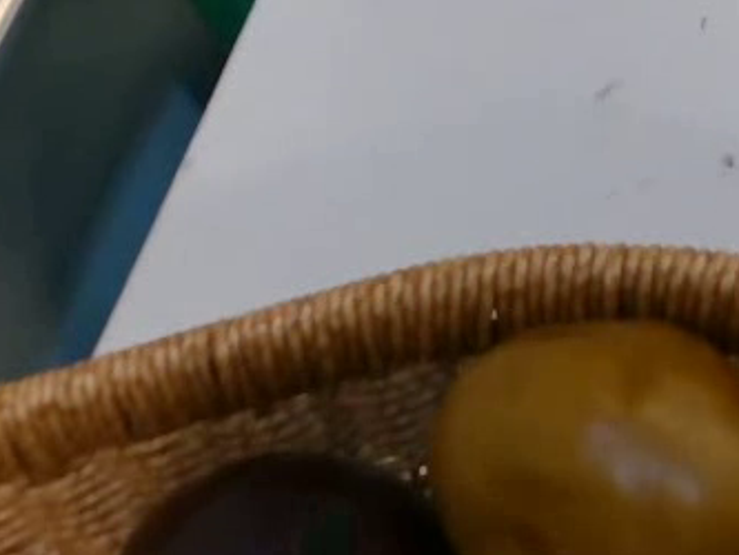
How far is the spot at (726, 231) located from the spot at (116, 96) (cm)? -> 35.1 centimeters.
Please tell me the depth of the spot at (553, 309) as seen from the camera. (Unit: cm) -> 22.9 centimeters.
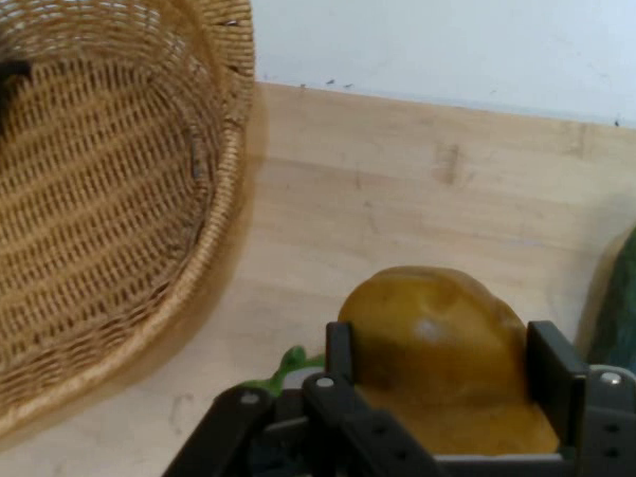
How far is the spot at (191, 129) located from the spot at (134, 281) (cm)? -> 9.4 centimeters.
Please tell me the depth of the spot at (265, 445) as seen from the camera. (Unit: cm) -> 12.6 centimeters.
